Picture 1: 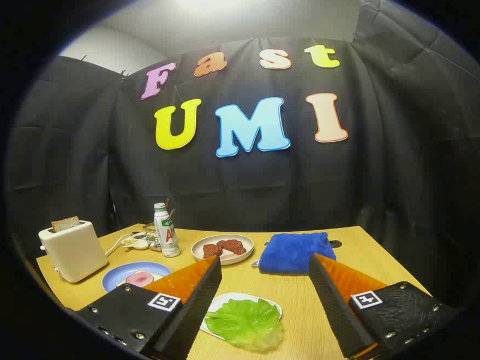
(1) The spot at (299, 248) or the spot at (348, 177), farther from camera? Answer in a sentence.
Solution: The spot at (348, 177) is the more distant one.
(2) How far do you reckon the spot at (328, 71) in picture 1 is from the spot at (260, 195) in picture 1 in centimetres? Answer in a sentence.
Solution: I get 85.2 centimetres.
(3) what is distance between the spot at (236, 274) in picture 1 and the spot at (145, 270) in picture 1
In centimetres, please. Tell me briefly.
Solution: Roughly 26.4 centimetres in a straight line.
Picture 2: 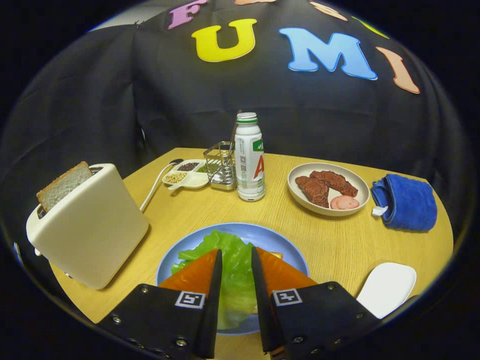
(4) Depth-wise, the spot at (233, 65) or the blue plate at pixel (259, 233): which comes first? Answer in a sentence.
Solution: That would be the blue plate at pixel (259, 233).
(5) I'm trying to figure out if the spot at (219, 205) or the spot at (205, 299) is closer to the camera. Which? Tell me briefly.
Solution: Closer: the spot at (205, 299)
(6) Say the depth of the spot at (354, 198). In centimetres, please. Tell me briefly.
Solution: About 31.6 centimetres from the camera.
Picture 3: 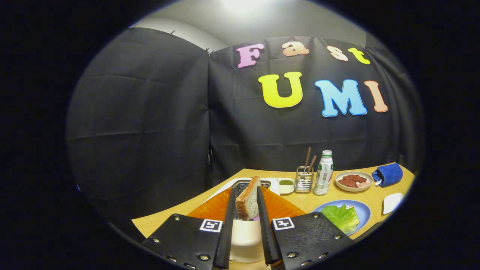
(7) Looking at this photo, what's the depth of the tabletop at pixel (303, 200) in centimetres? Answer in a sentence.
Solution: That's 36.9 centimetres.
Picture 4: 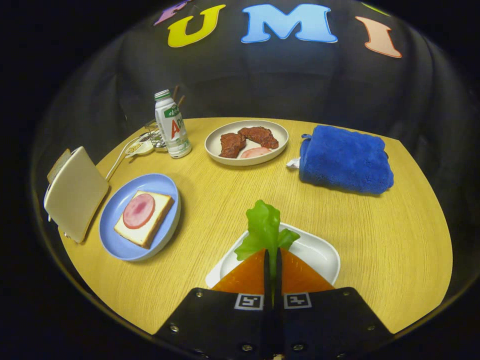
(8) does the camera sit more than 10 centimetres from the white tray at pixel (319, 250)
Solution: yes
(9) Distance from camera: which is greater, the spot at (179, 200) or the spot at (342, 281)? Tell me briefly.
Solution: Farther: the spot at (179, 200)
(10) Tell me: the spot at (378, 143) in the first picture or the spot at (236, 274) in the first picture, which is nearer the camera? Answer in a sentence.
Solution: The spot at (236, 274) in the first picture is nearer the lens.
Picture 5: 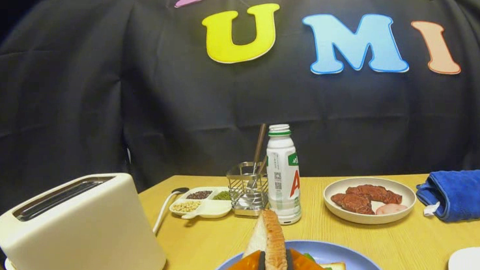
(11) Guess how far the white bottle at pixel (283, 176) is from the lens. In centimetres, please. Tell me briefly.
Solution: Around 35.7 centimetres.
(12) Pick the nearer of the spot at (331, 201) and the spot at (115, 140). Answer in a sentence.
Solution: It's the spot at (331, 201).
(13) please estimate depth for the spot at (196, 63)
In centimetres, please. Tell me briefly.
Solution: Approximately 82.5 centimetres.
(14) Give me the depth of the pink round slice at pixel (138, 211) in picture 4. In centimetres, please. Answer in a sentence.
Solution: I'd estimate 25.6 centimetres.
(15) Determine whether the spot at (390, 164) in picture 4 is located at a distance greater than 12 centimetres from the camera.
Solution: yes
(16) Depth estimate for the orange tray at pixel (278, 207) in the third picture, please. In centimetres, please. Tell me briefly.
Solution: Maybe 9.1 centimetres.
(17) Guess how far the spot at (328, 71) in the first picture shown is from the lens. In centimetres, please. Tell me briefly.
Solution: Approximately 70.9 centimetres.
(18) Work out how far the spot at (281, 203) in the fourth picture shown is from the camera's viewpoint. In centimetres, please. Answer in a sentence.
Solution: The camera is 25.8 centimetres from the spot at (281, 203) in the fourth picture shown.
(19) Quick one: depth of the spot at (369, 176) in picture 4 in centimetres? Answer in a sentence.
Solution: The depth is 21.5 centimetres.
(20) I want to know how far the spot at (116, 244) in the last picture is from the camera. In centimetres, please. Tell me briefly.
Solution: About 17.4 centimetres.
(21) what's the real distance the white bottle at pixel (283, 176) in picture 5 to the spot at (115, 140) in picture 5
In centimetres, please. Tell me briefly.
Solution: Roughly 88.1 centimetres.
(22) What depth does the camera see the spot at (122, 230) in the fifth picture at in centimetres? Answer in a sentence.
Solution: I'd estimate 19.3 centimetres.
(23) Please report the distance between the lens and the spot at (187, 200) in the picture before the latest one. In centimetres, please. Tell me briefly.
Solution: 29.6 centimetres or so.
